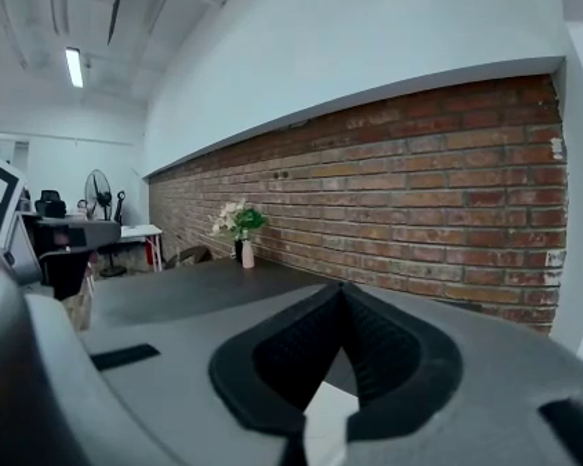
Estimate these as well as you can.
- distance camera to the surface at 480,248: 45.7 centimetres
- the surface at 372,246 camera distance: 71.8 centimetres
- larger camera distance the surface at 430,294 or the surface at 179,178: the surface at 179,178
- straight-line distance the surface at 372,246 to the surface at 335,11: 90.8 centimetres
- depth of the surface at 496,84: 30.0 centimetres
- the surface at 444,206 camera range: 51.1 centimetres
